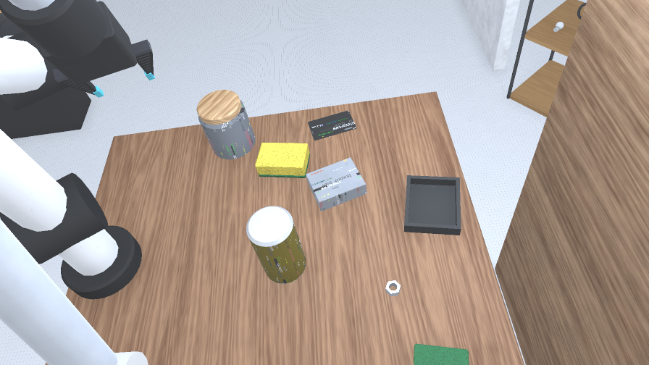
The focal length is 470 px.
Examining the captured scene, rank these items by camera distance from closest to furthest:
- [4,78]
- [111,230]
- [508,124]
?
[4,78]
[111,230]
[508,124]

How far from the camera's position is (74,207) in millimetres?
628

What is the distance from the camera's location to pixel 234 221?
2.624 feet

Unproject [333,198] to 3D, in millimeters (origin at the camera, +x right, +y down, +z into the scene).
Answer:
(15, 26, 773)

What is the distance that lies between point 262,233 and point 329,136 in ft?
1.05

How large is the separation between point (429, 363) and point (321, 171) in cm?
35.8

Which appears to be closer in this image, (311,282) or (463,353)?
(463,353)

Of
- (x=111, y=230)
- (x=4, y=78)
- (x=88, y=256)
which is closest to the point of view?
(x=4, y=78)

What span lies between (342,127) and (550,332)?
30.12 inches

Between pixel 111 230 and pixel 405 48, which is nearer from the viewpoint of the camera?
pixel 111 230

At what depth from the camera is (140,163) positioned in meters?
0.92

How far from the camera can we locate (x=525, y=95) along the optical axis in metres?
2.05

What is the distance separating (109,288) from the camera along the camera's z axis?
0.72 meters

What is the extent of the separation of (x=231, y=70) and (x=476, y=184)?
54.91 inches

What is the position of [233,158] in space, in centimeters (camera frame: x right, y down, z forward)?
(-17.2, -4.6, 87.9)

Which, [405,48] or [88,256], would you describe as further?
[405,48]

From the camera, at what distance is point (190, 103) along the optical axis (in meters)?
2.34

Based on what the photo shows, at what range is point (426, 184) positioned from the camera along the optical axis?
0.79 m

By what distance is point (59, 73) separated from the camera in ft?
1.60

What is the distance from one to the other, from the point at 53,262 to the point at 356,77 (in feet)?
5.12

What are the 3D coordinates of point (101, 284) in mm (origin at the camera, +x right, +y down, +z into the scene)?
(-344, 157, 716)

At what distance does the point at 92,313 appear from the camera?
0.73 metres

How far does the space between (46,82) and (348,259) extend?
1.666ft
